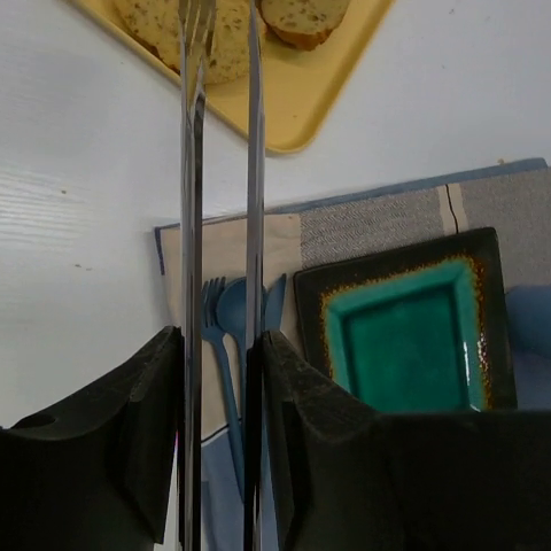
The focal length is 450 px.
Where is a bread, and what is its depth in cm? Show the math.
Location: (302, 23)
Edges: (269, 25), (338, 25)
Apparent size = 338 - 269 = 69 px
Physical size ≈ 4.7 cm
Depth = focal length × physical size / apparent size = 450 × 4.7 / 69 = 30.7 cm
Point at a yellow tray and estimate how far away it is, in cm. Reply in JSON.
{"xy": [302, 80], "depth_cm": 34.4}
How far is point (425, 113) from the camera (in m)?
0.390
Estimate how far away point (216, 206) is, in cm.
32.5
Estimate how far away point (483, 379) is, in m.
0.409
